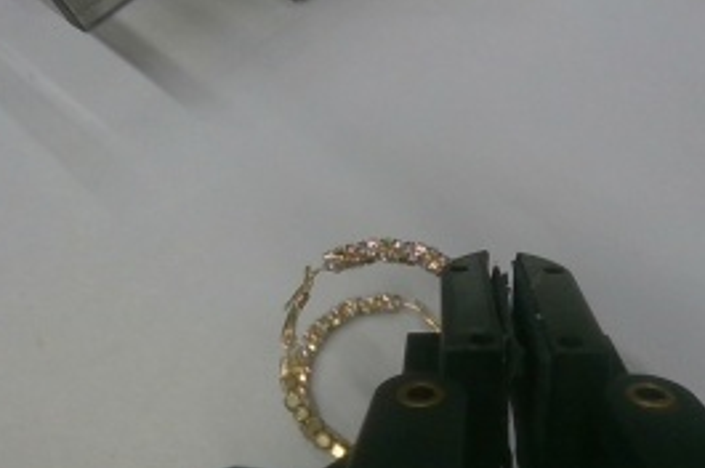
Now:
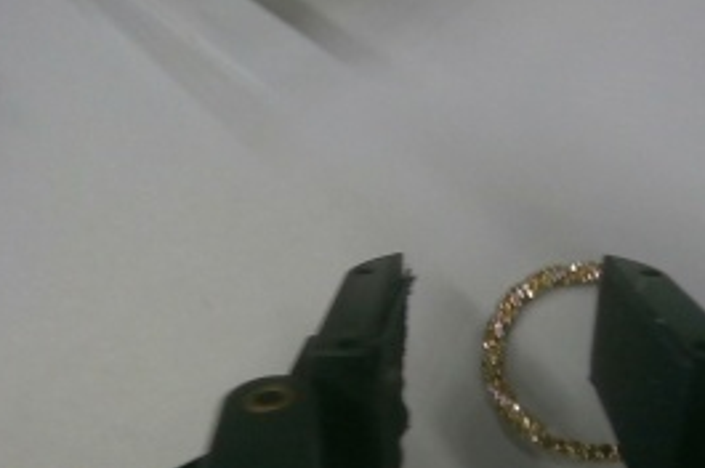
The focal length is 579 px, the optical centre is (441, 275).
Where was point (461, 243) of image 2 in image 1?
[280, 274]
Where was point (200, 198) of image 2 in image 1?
[38, 236]
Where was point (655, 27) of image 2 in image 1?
[463, 73]
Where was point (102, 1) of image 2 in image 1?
out of view
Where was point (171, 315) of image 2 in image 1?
[6, 350]
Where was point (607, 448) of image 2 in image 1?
hidden
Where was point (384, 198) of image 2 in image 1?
[213, 233]
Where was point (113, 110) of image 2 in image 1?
out of view
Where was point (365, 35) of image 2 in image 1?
[203, 76]
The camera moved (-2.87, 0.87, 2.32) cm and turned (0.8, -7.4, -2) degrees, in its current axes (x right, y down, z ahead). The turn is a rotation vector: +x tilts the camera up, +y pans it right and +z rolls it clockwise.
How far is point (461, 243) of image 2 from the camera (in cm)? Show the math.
Match in image 1: (280, 274)
Lens distortion: small
With the camera's turn undone = (280, 274) rotated by (-0.8, 7.4, 2) degrees = (358, 278)
Disparity in x = 358 - 461 = -103 px
Pixels from centre = 358 - 441 = -83 px
Depth = (focal length * move right - pixels from centre * move ahead) / disparity = (579 * (-2.87) - (-83) * 2.32) / (-103) = (-1661.73 - (-192.56)) / (-103) = -1469.17 / (-103) = 14.3 cm
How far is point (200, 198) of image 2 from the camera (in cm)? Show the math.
Match in image 1: (38, 236)
Lens distortion: small
With the camera's turn undone = (38, 236) rotated by (-0.8, 7.4, 2) degrees = (142, 235)
Disparity in x = 142 - 200 = -58 px
Pixels from centre = 142 - 441 = -299 px
Depth = (focal length * move right - pixels from centre * move ahead) / disparity = (579 * (-2.87) - (-299) * 2.32) / (-58) = (-1661.73 - (-693.68)) / (-58) = -968.05 / (-58) = 16.7 cm
